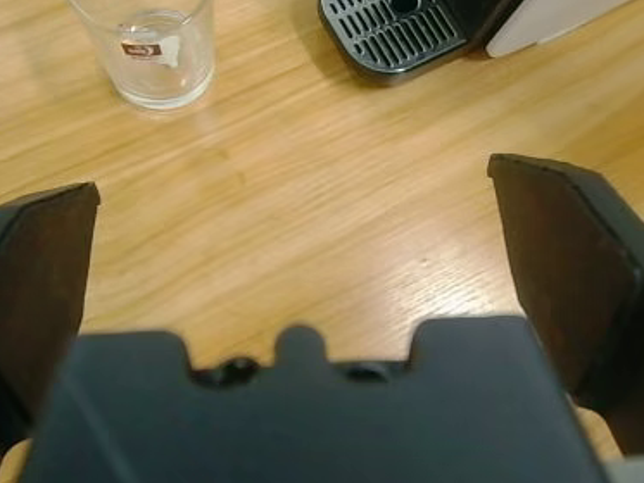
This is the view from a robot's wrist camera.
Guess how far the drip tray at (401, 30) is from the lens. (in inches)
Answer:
13 inches
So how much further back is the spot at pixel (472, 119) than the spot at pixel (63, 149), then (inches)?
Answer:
2 inches
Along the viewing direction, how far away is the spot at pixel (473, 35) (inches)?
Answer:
13 inches
